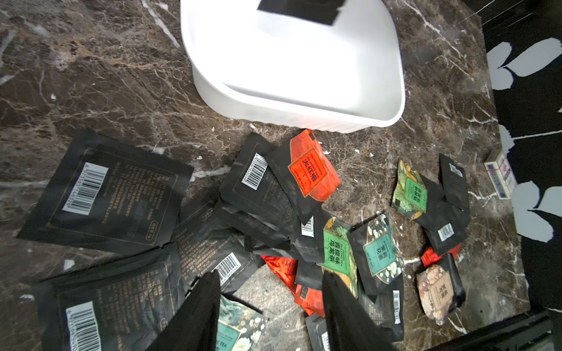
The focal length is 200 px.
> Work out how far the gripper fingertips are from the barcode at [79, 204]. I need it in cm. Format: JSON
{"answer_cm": 16}
